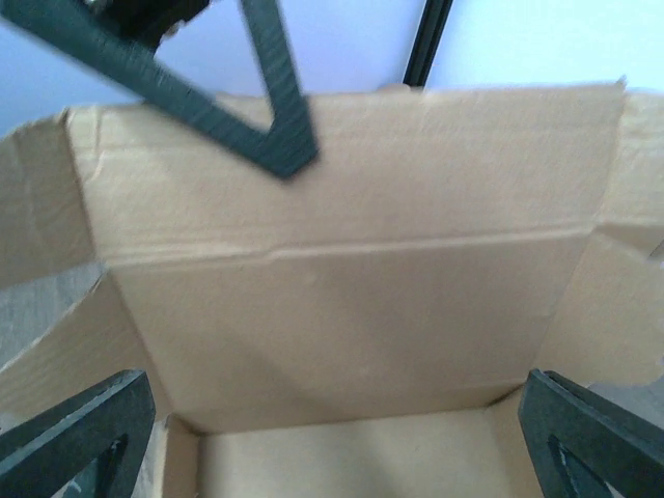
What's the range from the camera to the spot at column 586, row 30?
46 cm
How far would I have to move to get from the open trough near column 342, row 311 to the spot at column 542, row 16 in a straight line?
54 cm
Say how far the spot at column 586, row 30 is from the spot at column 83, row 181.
56 cm
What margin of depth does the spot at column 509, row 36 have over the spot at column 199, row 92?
44 cm
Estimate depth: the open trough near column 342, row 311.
15 cm
